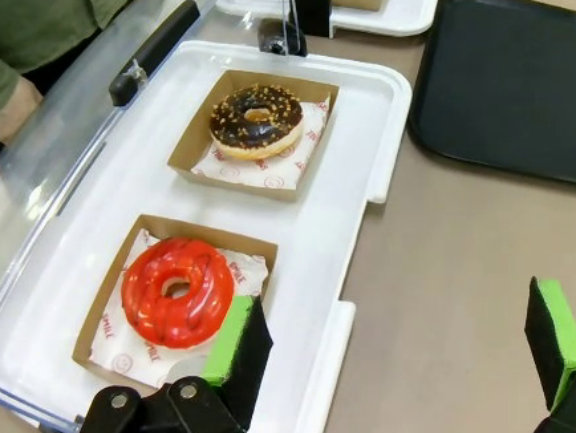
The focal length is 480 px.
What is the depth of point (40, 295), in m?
0.356
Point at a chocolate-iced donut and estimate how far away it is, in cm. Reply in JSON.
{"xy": [258, 121], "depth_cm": 46.0}
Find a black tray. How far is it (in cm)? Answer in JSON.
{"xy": [520, 84], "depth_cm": 55.4}
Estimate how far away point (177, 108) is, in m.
0.517
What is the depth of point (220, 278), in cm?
34.1
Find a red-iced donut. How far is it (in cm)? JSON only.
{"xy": [183, 320], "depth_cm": 31.7}
